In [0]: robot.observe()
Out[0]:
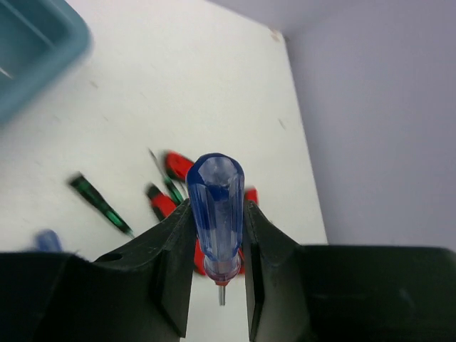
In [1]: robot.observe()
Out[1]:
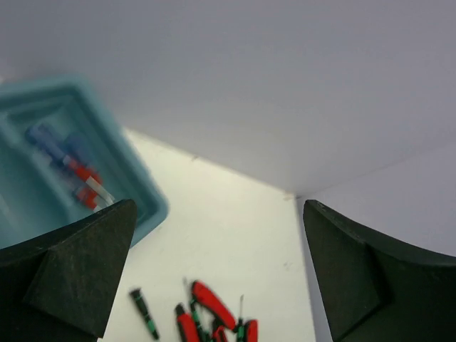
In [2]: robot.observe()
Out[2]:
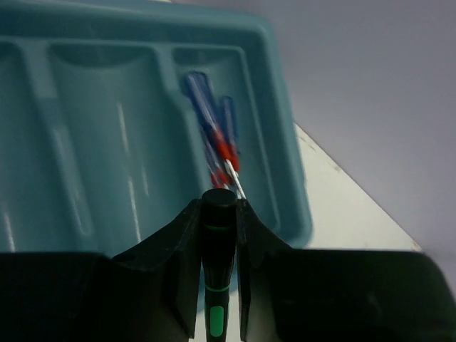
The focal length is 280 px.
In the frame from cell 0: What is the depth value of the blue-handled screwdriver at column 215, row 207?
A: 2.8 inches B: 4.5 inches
B
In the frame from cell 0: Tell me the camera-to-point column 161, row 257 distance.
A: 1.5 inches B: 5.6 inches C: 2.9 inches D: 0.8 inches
C
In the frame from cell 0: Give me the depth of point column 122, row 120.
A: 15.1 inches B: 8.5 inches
A
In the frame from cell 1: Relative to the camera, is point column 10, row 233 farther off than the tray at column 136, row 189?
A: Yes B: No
B
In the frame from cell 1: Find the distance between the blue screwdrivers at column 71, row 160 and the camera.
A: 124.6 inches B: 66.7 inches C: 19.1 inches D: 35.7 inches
C
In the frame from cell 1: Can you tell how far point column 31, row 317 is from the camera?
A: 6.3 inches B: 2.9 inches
B
